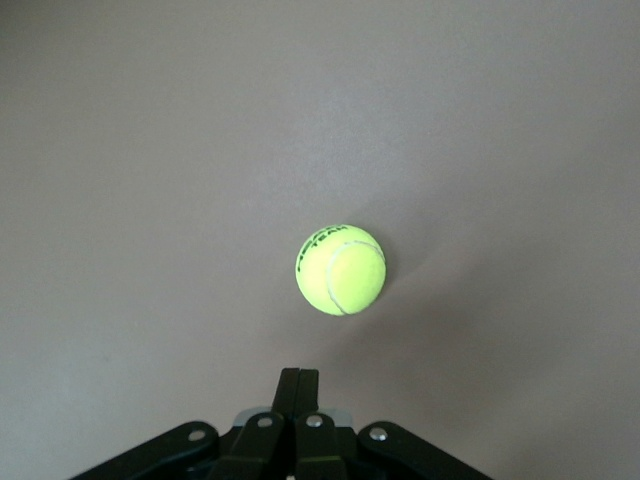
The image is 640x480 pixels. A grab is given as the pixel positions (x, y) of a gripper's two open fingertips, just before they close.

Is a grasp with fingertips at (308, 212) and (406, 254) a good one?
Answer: No

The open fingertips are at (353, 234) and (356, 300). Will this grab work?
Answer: No

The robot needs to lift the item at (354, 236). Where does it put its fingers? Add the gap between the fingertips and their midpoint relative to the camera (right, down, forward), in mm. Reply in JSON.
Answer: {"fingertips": [[289, 244], [393, 292]], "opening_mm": 86, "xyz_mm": [14, 18, 293]}

